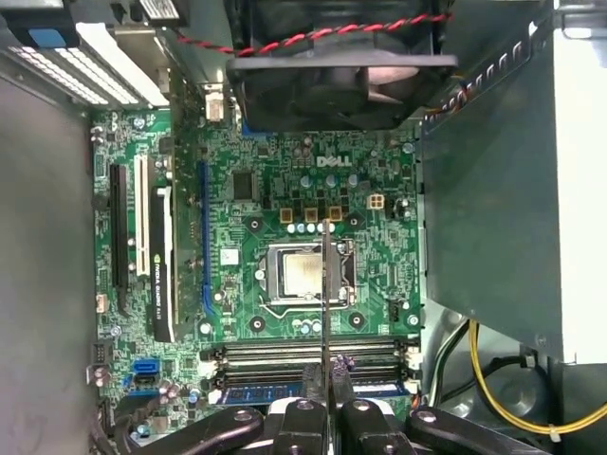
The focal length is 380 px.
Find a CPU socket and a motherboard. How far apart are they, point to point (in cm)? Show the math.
CPU socket: at (289, 274), depth ≈ 28.0 cm
Motherboard: at (211, 206), depth ≈ 28.3 cm
Offset in the image plane ≈ 7.8 cm
Depth offset = 28.3 − 28.0 = 0.3 cm
Straight-line distance = √(offset in the image plane² + depth offset²) = √(7.8² + 0.3²) = 7.8 cm
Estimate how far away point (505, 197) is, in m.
0.185
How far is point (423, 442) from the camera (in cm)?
9.4
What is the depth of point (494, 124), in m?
0.192
